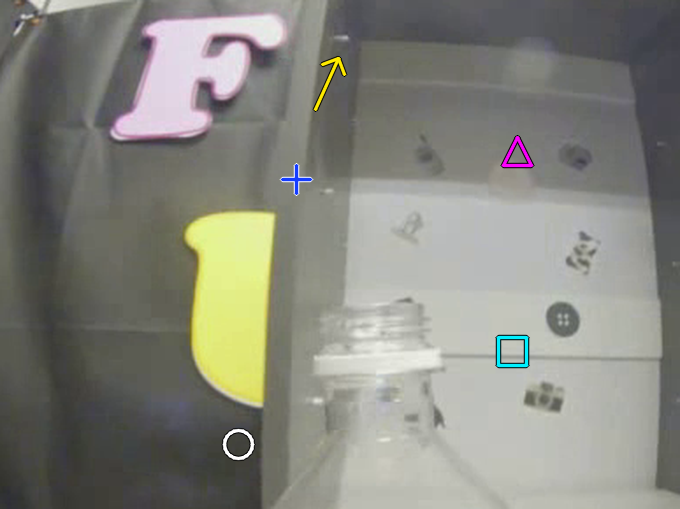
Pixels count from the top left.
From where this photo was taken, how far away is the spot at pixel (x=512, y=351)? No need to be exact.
about 576 millimetres
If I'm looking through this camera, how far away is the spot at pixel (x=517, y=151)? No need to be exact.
about 661 millimetres
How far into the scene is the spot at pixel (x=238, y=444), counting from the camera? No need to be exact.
about 752 millimetres
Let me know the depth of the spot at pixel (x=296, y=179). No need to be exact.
about 332 millimetres
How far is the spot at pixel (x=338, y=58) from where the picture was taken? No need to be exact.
about 473 millimetres
